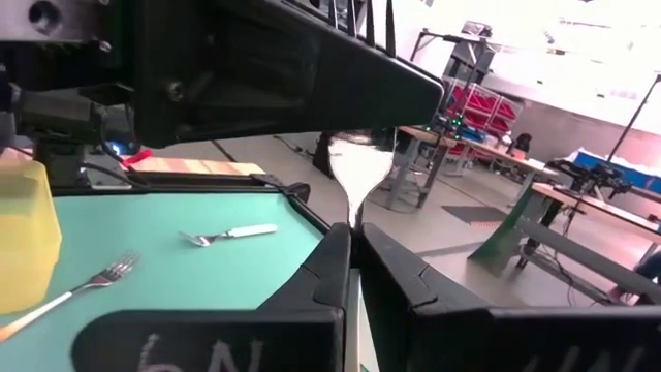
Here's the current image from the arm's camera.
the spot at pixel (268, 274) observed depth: 44.6 centimetres.
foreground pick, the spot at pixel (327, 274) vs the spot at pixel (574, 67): The spot at pixel (327, 274).
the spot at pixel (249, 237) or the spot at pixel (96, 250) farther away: The spot at pixel (249, 237).
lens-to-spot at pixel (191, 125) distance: 10.3 centimetres.
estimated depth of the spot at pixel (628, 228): 209.1 centimetres.
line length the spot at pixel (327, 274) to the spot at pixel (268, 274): 39.7 centimetres.
